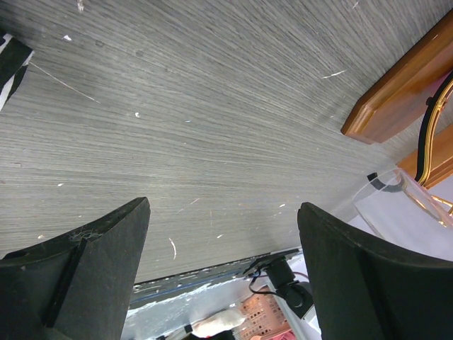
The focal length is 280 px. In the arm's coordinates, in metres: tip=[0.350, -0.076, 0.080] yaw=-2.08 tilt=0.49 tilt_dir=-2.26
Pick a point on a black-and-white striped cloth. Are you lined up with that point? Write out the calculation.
Black-and-white striped cloth: pixel (16, 54)
Where the gripper would land: (174, 119)
Error right in the picture ≈ -0.059 m
Error up in the picture ≈ 0.069 m
Picture right, in the arm's axes = (cos(yaw), sin(yaw)) = (cos(-2.08), sin(-2.08)) = (-0.487, -0.873)
Picture up, in the arm's axes = (-sin(yaw), cos(yaw)) = (0.873, -0.487)
Move = error right × picture right + error up × picture up = -0.059 × (-0.487, -0.873) + 0.069 × (0.873, -0.487) = (0.089, 0.018) m
New position = tip + move = (0.350, -0.076) + (0.089, 0.018) = (0.439, -0.058) m
Length of the move = √(0.089² + 0.018²) = 0.091 m
Lined up (within 0.02 m)? 0.091 ≥ 0.02, so no
